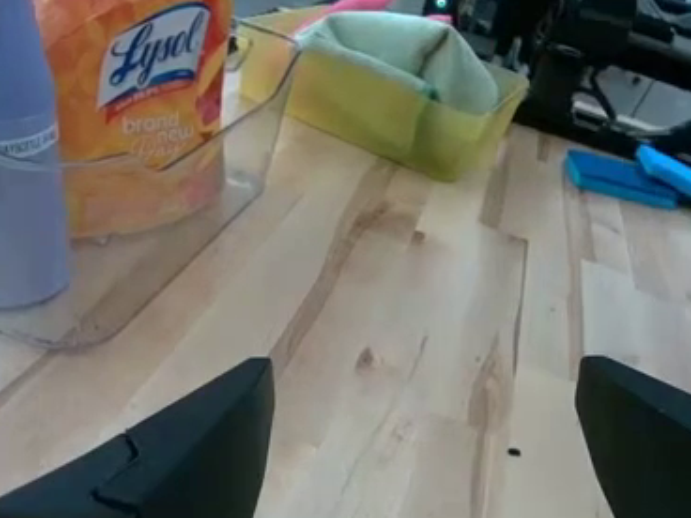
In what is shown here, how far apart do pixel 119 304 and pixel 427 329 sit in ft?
0.569

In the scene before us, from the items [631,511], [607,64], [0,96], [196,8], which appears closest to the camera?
[631,511]

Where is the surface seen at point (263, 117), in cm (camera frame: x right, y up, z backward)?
(-5.4, 9.5, -41.2)

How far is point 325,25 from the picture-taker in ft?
1.801

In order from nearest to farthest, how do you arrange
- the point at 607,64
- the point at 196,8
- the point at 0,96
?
the point at 0,96, the point at 196,8, the point at 607,64

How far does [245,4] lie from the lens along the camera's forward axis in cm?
403.9

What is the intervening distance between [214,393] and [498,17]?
3.854 feet

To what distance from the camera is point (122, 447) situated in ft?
0.233

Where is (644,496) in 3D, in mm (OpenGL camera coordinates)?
(42, -34, -83)

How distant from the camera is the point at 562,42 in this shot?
0.656 m

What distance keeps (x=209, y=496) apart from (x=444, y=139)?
0.473 metres

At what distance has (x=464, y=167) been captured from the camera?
0.536m

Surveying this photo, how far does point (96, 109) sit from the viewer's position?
12.61 inches

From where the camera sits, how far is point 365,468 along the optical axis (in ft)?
0.893

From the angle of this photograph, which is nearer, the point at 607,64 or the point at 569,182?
the point at 569,182

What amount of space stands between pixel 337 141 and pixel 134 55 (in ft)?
0.856

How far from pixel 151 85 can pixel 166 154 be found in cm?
4.4

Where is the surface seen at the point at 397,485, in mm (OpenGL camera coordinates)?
(23, -101, -268)

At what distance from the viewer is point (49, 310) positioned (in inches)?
12.27

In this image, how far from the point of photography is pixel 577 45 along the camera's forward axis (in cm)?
65.3

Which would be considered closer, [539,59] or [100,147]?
[100,147]

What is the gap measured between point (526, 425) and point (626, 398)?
0.243 metres

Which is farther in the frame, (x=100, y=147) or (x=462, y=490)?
(x=100, y=147)
